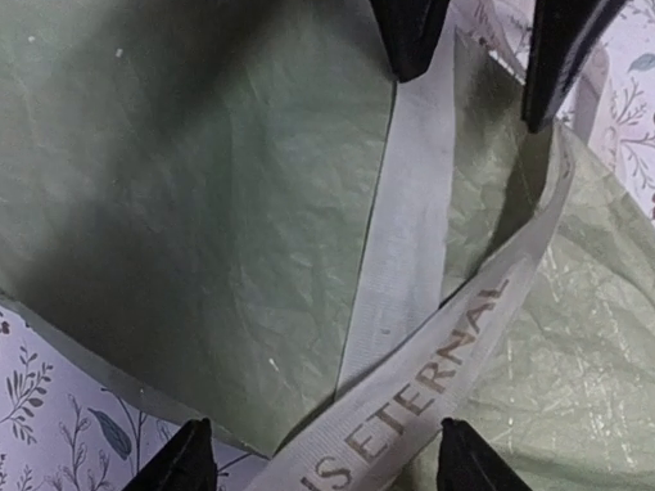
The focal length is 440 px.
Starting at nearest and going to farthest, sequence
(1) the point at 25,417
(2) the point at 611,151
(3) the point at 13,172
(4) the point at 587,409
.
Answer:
(3) the point at 13,172, (4) the point at 587,409, (2) the point at 611,151, (1) the point at 25,417

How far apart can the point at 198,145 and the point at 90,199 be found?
3.5 cm

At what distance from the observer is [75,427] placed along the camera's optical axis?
0.658 ft

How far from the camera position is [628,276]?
0.434 feet

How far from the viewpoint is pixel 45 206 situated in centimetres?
9.5

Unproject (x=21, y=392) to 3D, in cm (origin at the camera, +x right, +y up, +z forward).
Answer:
(-18.8, -9.3, 21.5)

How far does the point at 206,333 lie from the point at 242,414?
2.3cm

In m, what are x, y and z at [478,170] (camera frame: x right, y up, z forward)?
(0.052, 0.026, 0.144)

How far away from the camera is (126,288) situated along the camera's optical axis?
10.2 cm

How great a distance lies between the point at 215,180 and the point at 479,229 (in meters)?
0.08

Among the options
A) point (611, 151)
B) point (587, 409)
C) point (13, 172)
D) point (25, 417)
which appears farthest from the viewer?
point (25, 417)

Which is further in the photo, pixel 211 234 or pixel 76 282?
pixel 211 234

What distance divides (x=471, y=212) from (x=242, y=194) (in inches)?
2.85

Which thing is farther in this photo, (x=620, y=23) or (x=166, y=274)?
(x=620, y=23)

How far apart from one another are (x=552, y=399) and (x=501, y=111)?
106mm

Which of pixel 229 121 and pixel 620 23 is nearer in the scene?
pixel 229 121

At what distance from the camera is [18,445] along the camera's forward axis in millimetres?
207

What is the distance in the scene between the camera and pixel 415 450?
0.334 feet

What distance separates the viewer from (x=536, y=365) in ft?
0.39

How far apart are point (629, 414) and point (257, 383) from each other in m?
0.12

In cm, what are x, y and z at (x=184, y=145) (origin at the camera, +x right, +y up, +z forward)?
(-4.1, 2.8, 11.8)

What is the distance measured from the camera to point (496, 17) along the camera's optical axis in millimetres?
186

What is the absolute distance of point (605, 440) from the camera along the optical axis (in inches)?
4.29
